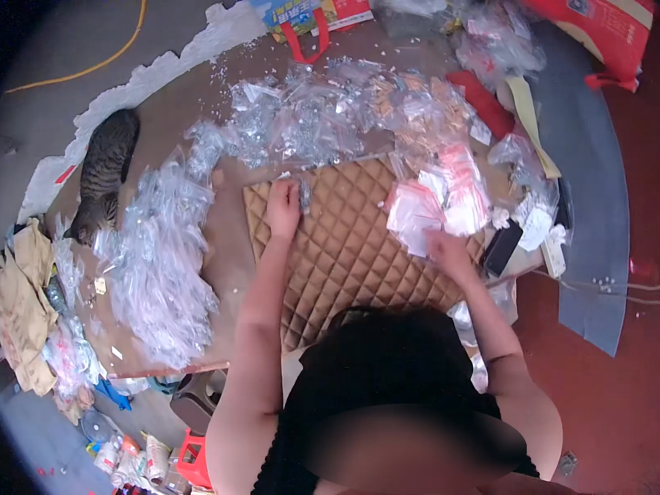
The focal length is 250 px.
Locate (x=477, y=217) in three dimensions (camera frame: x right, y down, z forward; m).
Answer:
(0.361, -0.077, 0.549)

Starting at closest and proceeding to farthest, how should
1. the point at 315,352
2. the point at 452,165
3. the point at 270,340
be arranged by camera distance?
the point at 270,340, the point at 452,165, the point at 315,352

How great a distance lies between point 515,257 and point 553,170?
0.270 m

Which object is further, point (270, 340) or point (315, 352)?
point (315, 352)

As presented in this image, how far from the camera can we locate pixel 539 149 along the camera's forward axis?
407mm

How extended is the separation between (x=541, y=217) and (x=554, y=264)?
0.481ft

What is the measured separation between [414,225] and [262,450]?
0.535 m

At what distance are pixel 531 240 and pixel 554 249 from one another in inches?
3.21

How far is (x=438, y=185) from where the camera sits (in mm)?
542

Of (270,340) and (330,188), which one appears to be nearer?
(270,340)

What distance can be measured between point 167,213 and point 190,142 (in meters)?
0.192

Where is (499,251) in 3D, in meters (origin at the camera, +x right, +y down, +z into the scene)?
(0.445, 0.009, 0.561)

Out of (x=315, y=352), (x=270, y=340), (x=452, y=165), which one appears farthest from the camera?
(x=315, y=352)

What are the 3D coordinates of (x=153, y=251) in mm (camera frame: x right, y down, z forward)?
(-488, 7, 573)

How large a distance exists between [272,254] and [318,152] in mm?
241

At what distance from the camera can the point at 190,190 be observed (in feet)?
1.844

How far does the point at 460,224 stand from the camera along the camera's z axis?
0.563m

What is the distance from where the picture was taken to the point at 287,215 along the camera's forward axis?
51.8cm

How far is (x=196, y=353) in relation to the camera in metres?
0.646

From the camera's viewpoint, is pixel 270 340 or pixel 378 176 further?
pixel 378 176

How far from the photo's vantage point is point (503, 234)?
549mm

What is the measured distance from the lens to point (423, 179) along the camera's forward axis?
543 millimetres

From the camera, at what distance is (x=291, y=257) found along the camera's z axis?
60.2 cm
